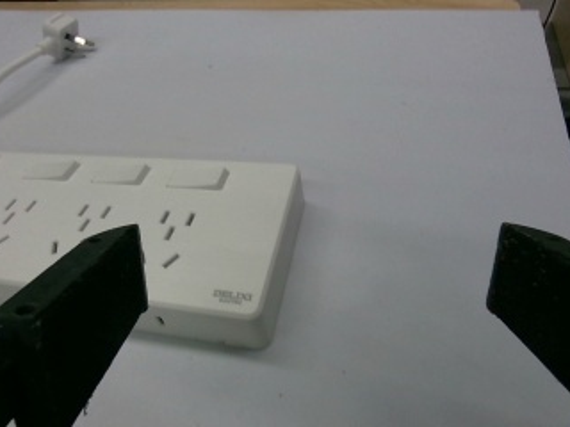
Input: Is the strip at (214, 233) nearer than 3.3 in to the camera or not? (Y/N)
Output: N
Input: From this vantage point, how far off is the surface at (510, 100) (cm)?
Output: 25.4 cm
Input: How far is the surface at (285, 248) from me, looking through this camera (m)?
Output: 0.172 m
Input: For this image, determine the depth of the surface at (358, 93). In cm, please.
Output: 27.8 cm
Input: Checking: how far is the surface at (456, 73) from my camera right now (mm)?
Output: 284 mm
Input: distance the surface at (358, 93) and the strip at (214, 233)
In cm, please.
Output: 16.9 cm
